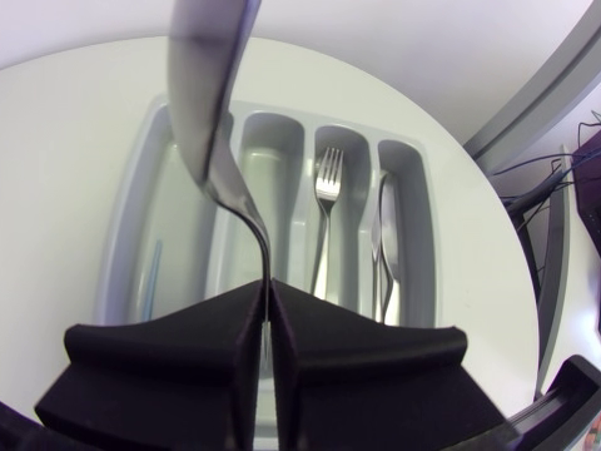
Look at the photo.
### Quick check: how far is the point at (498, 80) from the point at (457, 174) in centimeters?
Somewhere around 39.6 centimeters.

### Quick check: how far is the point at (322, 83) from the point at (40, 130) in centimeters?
Somewhere around 39.4 centimeters.

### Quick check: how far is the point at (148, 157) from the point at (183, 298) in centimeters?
Somewhere around 13.1 centimeters.

